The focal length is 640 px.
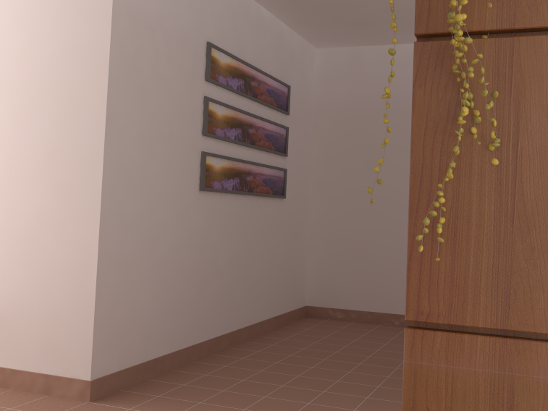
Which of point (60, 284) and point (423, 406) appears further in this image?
point (60, 284)

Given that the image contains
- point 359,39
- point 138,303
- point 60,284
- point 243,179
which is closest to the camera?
point 60,284

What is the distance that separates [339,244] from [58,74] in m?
3.20

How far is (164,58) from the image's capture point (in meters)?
3.65

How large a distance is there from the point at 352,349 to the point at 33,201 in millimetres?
2375

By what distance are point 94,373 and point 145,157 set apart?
1129 millimetres

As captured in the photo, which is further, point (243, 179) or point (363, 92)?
point (363, 92)

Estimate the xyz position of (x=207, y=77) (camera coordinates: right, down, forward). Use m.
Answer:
(-0.42, -0.81, 4.07)

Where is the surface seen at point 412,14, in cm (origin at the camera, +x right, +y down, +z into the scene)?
(106, -146, 481)

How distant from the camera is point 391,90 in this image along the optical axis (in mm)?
5674

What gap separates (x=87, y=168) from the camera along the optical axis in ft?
10.6

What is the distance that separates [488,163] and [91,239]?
2651mm

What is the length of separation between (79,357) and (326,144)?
10.9 ft

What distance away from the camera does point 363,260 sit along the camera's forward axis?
5739mm

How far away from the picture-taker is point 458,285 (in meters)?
0.85

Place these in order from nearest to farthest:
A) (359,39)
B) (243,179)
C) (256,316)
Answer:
1. (243,179)
2. (256,316)
3. (359,39)

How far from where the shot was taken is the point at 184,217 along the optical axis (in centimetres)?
391

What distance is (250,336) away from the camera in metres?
4.82

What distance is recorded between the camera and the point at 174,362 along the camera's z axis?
386 cm

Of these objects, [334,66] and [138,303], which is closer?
[138,303]

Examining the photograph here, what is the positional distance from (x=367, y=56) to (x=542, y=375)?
5232 mm

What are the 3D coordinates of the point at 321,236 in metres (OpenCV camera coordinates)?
(0.44, 0.29, 5.90)

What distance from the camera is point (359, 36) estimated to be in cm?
548
